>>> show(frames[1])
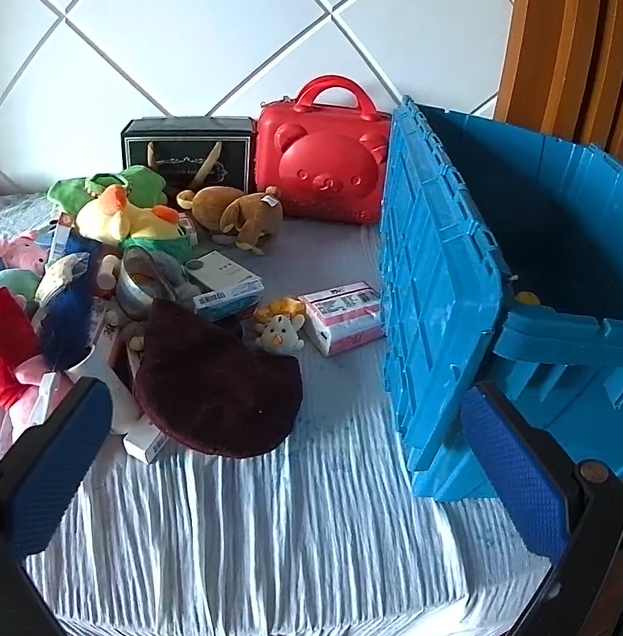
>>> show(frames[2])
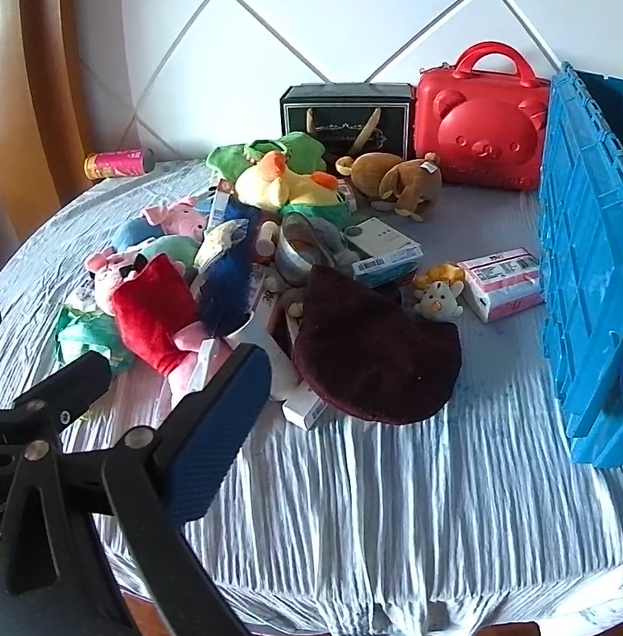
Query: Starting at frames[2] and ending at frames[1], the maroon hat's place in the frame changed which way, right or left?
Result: left
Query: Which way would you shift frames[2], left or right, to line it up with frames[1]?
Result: left
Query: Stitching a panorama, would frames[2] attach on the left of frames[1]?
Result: yes
